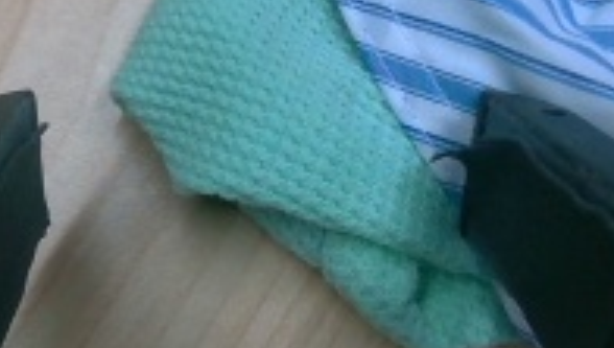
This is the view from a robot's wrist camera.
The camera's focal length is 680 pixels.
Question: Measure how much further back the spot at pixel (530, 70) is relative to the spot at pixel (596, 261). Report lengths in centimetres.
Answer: 2.8

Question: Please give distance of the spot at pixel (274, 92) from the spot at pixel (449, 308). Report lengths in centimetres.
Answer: 3.9

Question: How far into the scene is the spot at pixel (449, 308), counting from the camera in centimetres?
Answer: 10.1

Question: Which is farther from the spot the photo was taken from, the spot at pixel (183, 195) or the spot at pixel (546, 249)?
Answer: spot at pixel (183, 195)

